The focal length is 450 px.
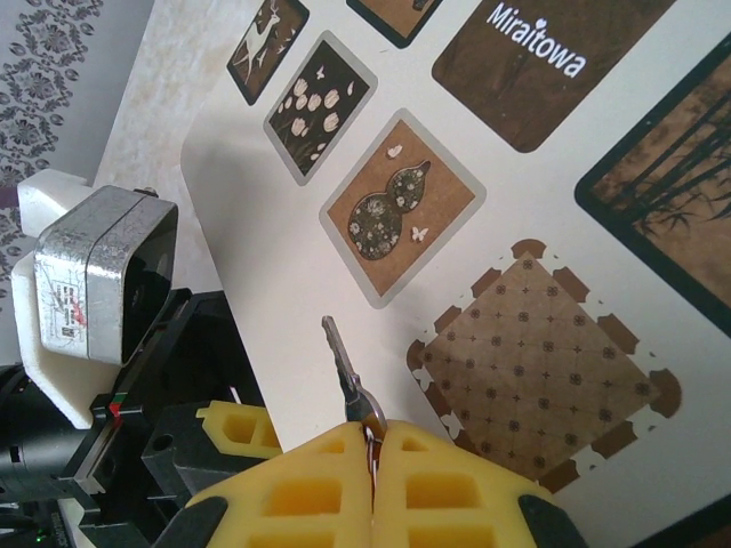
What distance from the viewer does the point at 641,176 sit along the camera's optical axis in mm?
77

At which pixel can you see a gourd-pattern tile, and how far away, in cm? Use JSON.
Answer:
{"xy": [400, 206], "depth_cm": 10.8}

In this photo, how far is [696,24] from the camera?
0.247ft

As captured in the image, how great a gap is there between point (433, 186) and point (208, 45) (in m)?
0.392

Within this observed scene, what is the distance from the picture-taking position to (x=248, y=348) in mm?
139

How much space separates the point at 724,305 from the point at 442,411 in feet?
0.172

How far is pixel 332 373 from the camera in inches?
4.35

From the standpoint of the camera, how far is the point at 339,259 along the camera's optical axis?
0.385 ft

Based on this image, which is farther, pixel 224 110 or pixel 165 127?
pixel 165 127

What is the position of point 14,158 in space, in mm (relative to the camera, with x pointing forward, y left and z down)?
(549, 434, -149)

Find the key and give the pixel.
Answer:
(344, 368)

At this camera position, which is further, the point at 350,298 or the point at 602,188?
the point at 350,298

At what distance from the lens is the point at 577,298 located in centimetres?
8.1

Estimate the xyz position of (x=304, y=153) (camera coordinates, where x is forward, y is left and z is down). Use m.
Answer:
(0.137, 0.019, -0.038)

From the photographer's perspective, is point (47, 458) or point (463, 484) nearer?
point (463, 484)

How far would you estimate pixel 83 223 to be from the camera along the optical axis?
126 millimetres

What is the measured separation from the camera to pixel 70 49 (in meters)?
0.552

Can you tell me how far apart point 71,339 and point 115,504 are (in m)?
0.056

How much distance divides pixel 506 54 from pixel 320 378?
0.088 metres
